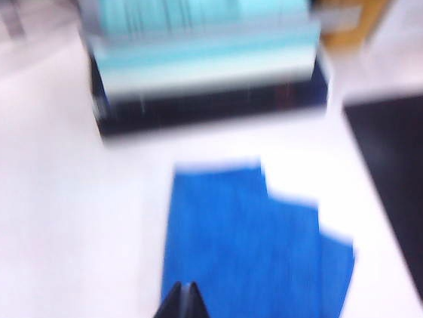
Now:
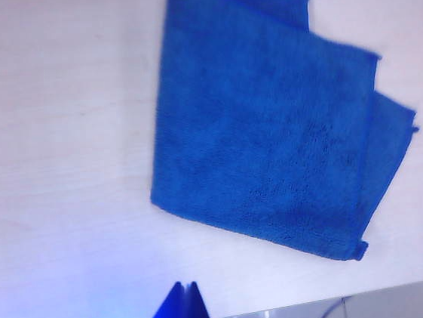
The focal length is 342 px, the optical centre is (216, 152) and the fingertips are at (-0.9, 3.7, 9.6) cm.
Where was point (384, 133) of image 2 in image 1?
[332, 262]
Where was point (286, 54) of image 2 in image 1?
[254, 211]
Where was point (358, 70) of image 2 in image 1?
[305, 220]
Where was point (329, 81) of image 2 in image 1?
[285, 228]
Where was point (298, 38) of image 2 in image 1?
[260, 201]
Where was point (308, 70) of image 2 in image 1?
[270, 221]
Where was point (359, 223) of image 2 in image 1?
out of view
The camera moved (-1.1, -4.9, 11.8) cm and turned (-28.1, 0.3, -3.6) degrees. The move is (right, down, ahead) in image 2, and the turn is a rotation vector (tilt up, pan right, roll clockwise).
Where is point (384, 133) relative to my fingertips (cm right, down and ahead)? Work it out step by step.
Same point in image 1: (332, 262)
Lens distortion: small
With the camera's turn undone = (332, 262) rotated by (28.1, -0.3, 3.6) degrees = (324, 97)
Disparity in x = 324 − 384 = -60 px
Pixels from centre = 324 − 216 = 108 px
Depth = (focal length × move right − pixels from centre × move ahead) ÷ disparity = (342 × (-1.1) − 108 × 11.8) ÷ (-60) = (-376.2 − 1274.4) ÷ (-60) = -1650.6 ÷ (-60) = 27.5 cm
Right of the camera ≈ 13.3 cm
Down from the camera ≈ -1.6 cm
From the fingertips = (right, down, depth) − fingertips = (13.3, -1.6, 27.5) − (-0.9, 3.7, 9.6) = (14.2, -5.3, 17.9) cm
Between the fingers? no
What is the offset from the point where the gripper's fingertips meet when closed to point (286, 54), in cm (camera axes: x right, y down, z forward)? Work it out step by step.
Same point in image 1: (254, 211)
Lens distortion: small
With the camera's turn undone = (254, 211) rotated by (28.1, -0.3, 3.6) degrees = (255, 41)
Disparity in x = 255 − 286 = -31 px
Pixels from centre = 255 − 216 = 39 px
Depth = (focal length × move right − pixels from centre × move ahead) ÷ disparity = (342 × (-1.1) − 39 × 11.8) ÷ (-31) = (-376.2 − 460.2) ÷ (-31) = -836.4 ÷ (-31) = 27.0 cm
Right of the camera = (x − centre x) × depth ÷ focal length = (286 − 216) × 27.0 ÷ 342 = 5.5 cm
Down from the camera = (y − centre y) × depth ÷ focal length = (54 − 152) × 27.0 ÷ 342 = -7.7 cm
From the fingertips = (right, down, depth) − fingertips = (5.5, -7.7, 27.0) − (-0.9, 3.7, 9.6) = (6.4, -11.4, 17.4) cm
Between the fingers? no
